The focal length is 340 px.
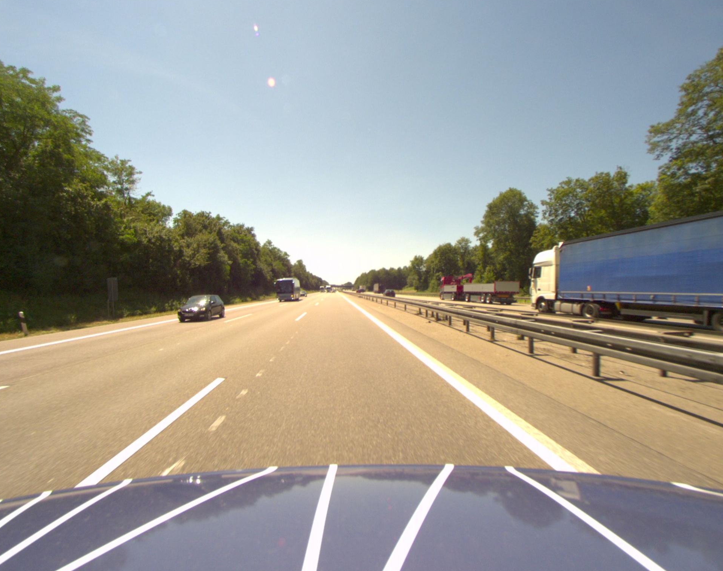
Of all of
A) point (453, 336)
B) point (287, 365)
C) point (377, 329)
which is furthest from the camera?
point (377, 329)

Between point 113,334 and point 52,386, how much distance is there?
9.14 meters

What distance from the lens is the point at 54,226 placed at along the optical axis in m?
19.5

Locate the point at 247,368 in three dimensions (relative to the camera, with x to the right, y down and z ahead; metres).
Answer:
(-2.53, 1.81, 7.22)

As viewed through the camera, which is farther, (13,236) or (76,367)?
(13,236)

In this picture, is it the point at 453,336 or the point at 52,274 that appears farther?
the point at 52,274

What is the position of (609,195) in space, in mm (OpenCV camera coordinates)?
(42778, -15551, 64503)

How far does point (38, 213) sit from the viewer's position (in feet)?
60.6

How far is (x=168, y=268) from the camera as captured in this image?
3332cm

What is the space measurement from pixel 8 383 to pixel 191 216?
43786mm

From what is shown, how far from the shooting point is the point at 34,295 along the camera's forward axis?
18573 mm

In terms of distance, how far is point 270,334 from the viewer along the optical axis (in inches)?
508

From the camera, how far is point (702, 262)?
41.1 ft

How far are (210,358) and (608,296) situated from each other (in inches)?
663

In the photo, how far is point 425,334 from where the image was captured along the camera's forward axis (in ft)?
39.4

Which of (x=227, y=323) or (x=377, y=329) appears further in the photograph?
(x=227, y=323)

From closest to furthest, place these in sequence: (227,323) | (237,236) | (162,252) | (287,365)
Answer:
(287,365) → (227,323) → (162,252) → (237,236)

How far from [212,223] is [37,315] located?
41.6 m

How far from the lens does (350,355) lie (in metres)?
8.55

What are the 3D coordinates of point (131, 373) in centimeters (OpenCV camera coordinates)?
(-500, 189, 691)

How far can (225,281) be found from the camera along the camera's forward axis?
53.4 metres

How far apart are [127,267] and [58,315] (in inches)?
433

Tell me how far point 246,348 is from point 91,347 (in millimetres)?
5677
